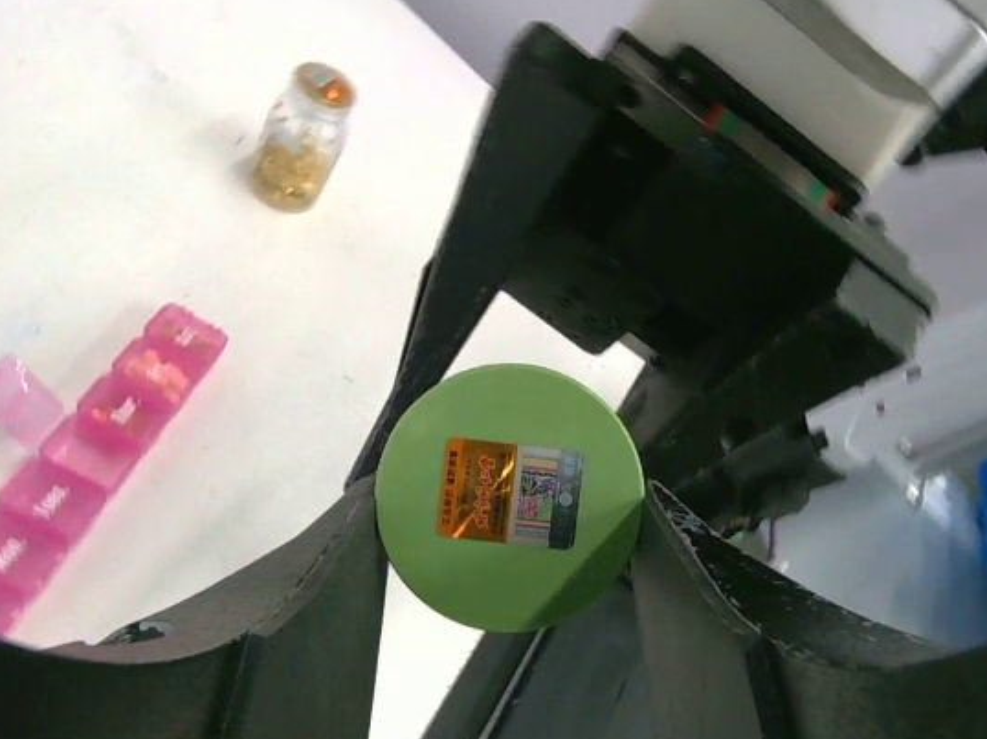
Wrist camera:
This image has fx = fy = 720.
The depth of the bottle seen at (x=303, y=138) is 0.46 metres.
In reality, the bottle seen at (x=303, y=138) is 0.05 metres wide.
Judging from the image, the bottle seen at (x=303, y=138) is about 0.10 metres long.
